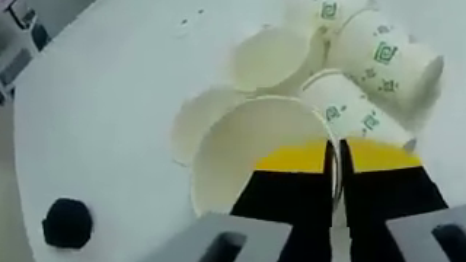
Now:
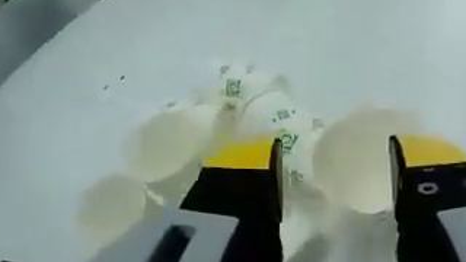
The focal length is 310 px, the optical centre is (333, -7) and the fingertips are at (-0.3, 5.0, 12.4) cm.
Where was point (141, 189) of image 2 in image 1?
[243, 98]
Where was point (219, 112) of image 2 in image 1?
[314, 34]
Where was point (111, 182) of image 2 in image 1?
[207, 95]
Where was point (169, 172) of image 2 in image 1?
[275, 82]
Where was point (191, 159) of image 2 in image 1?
[297, 70]
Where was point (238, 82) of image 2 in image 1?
[333, 4]
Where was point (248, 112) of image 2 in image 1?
[346, 30]
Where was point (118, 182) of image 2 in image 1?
[216, 94]
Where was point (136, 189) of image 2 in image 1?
[236, 99]
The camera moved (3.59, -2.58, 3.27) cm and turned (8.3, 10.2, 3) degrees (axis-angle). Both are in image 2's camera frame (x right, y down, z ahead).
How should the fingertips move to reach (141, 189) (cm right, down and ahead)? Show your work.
Match in image 1: (243, 98)
Lens distortion: too large to triangulate
Depth ≈ 14.7 cm
Right of the camera ≈ -12.9 cm
Down from the camera ≈ 13.3 cm
Offset = (right, down, depth) - fingertips = (-12.9, 13.3, 14.7) - (-0.3, 5.0, 12.4) = (-12.6, 8.3, 2.3) cm
Is that point where the fingertips would close? no
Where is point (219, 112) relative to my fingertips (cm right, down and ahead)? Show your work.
Match in image 1: (314, 34)
Lens distortion: too large to triangulate
Depth ≈ 25.7 cm
Right of the camera ≈ -10.6 cm
Down from the camera ≈ 11.0 cm
Offset = (right, down, depth) - fingertips = (-10.6, 11.0, 25.7) - (-0.3, 5.0, 12.4) = (-10.3, 6.0, 13.3) cm
Is that point where the fingertips would close? no
